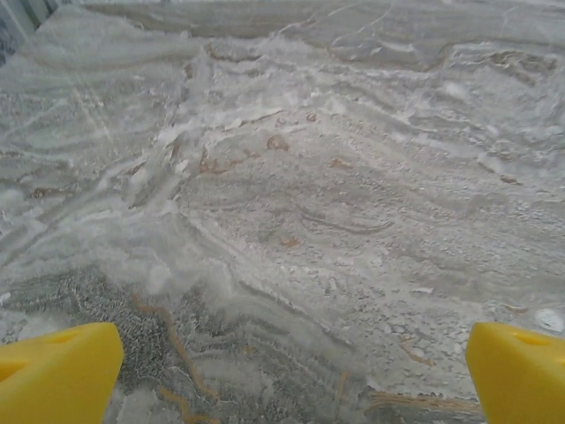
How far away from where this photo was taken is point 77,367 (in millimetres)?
77

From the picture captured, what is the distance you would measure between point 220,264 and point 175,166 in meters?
0.076

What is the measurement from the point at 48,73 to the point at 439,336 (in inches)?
13.18

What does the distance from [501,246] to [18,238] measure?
24.9 centimetres

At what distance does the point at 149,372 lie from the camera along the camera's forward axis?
0.456ft

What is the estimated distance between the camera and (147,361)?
14.1 cm

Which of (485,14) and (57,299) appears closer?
(57,299)

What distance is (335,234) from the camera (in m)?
0.178

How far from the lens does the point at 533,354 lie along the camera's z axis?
0.236 ft

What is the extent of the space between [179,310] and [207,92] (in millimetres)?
169

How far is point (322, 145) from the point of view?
0.717 ft

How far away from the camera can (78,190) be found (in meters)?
0.201

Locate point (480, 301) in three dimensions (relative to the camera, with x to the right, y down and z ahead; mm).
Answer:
(89, 40, 154)

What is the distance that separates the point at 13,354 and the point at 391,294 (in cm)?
13.6

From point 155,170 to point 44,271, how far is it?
3.13 inches

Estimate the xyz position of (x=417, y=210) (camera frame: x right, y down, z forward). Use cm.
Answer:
(7.3, -0.1, 18.6)

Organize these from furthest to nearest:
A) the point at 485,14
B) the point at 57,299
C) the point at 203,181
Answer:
the point at 485,14 > the point at 203,181 > the point at 57,299

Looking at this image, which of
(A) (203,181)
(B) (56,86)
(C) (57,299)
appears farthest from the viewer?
(B) (56,86)

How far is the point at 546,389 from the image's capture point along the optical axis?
66mm

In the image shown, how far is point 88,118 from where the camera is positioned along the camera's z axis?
0.243m

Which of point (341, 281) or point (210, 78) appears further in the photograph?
point (210, 78)

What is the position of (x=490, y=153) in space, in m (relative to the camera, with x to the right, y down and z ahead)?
(0.129, -0.036, 0.211)

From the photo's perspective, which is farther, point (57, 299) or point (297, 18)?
point (297, 18)
